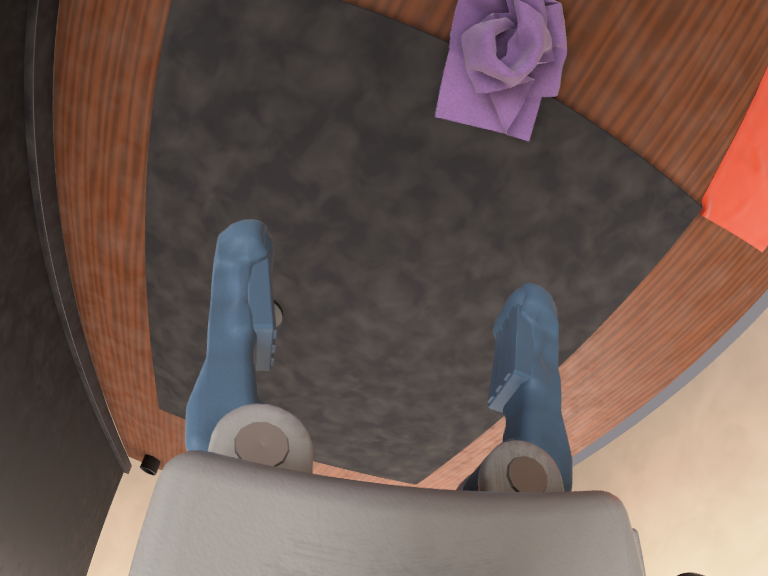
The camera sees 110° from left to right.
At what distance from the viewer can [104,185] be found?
0.453 meters

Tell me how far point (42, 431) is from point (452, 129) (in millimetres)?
926

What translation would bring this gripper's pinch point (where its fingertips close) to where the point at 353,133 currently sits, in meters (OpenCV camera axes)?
(-0.035, -0.160, 0.274)

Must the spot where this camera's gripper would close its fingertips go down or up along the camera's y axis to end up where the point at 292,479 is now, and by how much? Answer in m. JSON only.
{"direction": "down", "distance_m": 0.027}

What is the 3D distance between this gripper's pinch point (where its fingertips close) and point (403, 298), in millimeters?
418

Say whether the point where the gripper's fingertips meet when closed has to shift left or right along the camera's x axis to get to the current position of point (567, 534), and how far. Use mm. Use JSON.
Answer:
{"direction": "right", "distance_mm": 23}

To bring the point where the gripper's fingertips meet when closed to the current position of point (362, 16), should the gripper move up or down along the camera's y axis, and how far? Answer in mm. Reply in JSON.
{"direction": "up", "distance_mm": 254}

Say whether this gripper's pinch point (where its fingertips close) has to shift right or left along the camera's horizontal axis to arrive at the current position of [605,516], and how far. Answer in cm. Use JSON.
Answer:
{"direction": "right", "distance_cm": 3.2}

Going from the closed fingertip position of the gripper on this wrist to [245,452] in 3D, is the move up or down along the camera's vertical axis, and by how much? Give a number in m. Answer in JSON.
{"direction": "down", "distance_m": 0.030}

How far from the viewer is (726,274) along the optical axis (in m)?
0.468

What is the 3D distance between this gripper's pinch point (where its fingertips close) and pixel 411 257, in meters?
0.375

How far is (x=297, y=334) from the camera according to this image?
603mm

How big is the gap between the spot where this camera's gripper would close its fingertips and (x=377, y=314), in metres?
0.442

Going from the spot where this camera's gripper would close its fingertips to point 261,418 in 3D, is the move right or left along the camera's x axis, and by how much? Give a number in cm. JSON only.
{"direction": "left", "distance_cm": 2.4}

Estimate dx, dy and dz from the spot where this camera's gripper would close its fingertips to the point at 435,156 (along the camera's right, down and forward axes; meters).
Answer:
(0.052, -0.137, 0.284)

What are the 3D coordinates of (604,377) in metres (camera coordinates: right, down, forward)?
(0.400, 0.162, 0.636)

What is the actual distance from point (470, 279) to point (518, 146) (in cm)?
18.7

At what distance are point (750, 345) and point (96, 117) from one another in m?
2.546

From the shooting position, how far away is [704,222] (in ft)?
1.378

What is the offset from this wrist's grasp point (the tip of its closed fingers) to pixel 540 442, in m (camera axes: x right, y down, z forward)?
(0.032, 0.036, -0.045)
